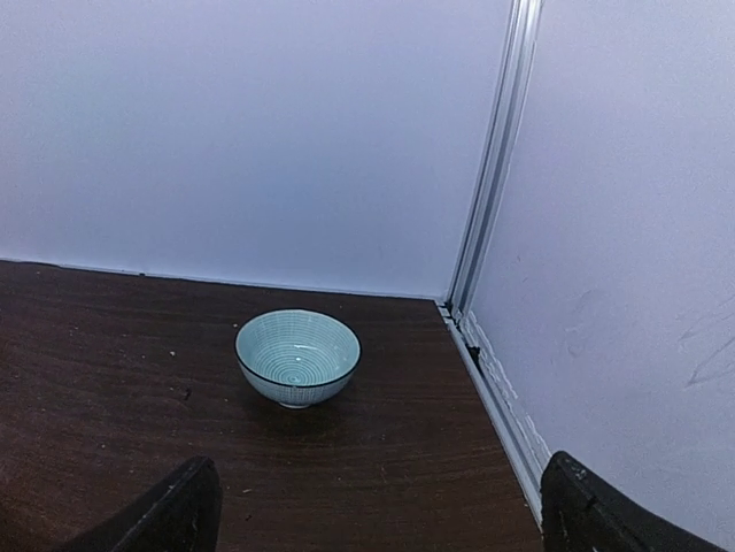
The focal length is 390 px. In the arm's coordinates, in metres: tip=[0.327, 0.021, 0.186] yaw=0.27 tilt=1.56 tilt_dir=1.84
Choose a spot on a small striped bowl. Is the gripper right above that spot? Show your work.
Small striped bowl: at (296, 355)
Spot straight below the gripper: below the picture
Offset right in the picture ≈ -0.057 m
Offset up in the picture ≈ 0.240 m
Picture right, in the arm's axes = (cos(yaw), sin(yaw)) = (cos(0.27), sin(0.27)) = (0.964, 0.267)
Picture up, in the arm's axes = (-sin(yaw), cos(yaw)) = (-0.267, 0.964)
Move = offset right * picture right + offset up * picture up = -0.057 * (0.964, 0.267) + 0.240 * (-0.267, 0.964) = (-0.119, 0.216) m
New position = tip + move = (0.327, 0.021) + (-0.119, 0.216) = (0.208, 0.237) m
Distance to move = sqrt((-0.119)^2 + 0.216^2) = 0.247 m
Lined up (within 0.02 m)? 0.247 >= 0.02, so no
